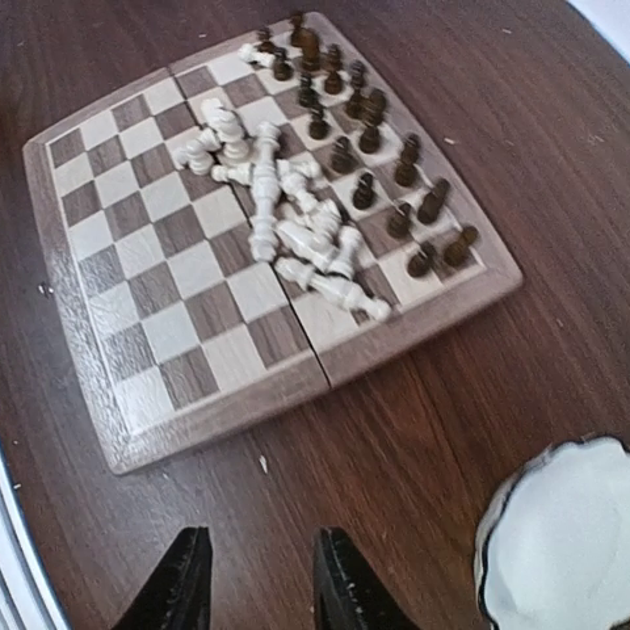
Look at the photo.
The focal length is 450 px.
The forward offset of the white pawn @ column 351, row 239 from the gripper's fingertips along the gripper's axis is 19 centimeters.
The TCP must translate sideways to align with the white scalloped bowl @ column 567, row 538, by 20 centimeters to the right.
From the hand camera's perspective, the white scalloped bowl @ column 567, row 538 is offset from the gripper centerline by 13 centimeters down.
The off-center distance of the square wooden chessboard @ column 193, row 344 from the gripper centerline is 4 centimeters to the left.
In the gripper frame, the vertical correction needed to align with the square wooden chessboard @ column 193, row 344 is 4 centimeters down.
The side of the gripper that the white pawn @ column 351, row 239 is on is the right.
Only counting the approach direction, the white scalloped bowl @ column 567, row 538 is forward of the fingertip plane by 7 centimeters.
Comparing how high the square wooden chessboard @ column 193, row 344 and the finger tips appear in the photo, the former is higher.
